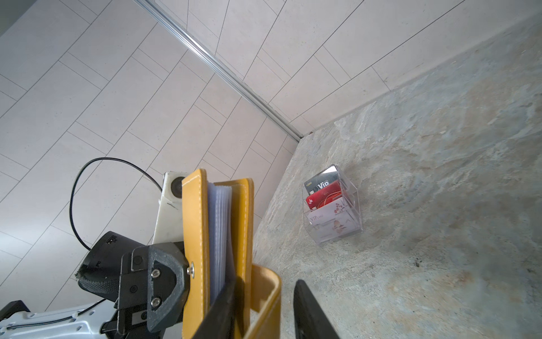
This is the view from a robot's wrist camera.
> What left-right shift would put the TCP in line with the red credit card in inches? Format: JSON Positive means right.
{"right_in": 5.7}
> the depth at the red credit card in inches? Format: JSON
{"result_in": 15.3}
